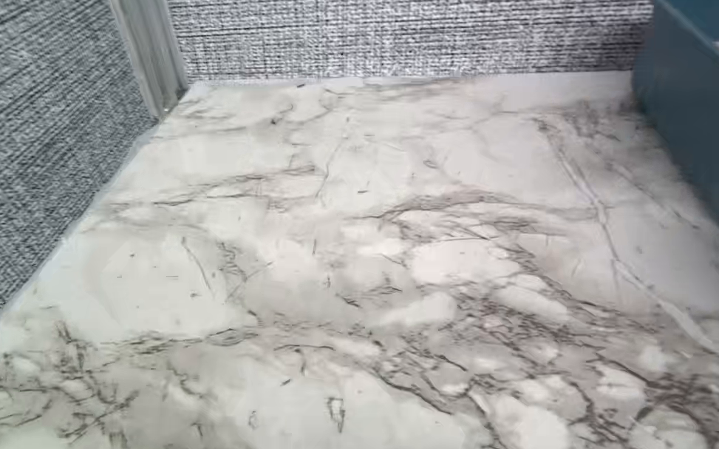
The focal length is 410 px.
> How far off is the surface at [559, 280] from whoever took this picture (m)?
I'd say 0.231 metres.
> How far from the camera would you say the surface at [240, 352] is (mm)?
Roughly 193 millimetres.
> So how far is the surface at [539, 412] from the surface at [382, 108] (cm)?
Around 27.0 centimetres, point to point.
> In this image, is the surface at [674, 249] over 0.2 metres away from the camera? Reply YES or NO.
YES.
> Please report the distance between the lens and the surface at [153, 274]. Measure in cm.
About 23.2 centimetres.
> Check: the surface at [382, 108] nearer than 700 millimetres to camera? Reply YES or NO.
YES.
